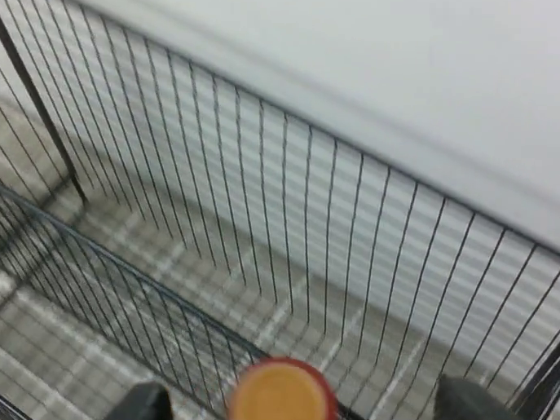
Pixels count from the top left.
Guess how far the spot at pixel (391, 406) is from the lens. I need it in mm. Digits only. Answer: 506
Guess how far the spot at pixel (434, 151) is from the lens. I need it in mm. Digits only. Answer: 366
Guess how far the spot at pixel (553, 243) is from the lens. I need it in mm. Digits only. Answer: 366
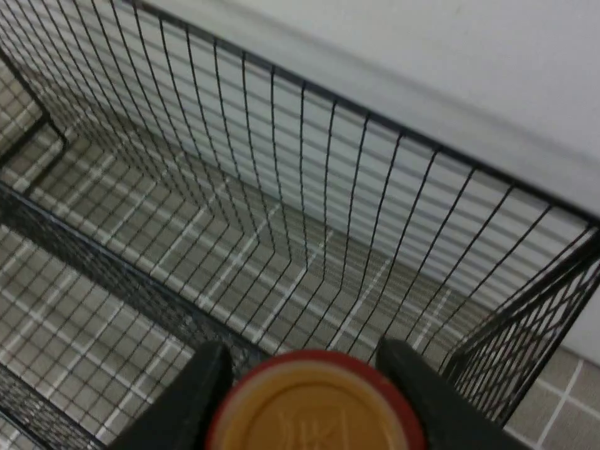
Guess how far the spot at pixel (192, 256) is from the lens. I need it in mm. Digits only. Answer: 431
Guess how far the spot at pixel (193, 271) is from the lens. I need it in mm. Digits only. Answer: 426
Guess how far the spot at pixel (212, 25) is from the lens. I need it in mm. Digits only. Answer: 297
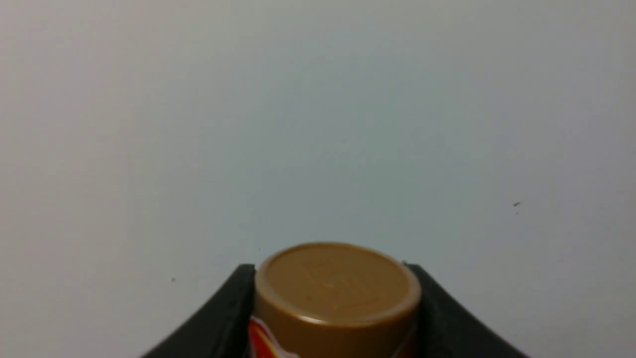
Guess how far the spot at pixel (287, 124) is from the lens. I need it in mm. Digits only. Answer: 290
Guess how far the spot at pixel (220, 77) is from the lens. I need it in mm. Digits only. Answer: 274
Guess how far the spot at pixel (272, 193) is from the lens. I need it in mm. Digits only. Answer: 299
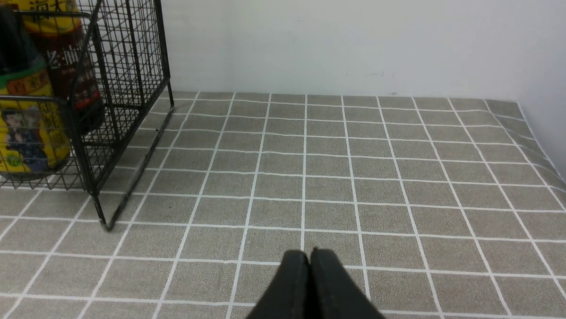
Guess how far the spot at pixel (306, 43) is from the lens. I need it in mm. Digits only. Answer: 552
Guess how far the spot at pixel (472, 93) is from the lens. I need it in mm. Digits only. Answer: 584
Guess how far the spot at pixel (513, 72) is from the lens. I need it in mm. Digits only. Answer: 565
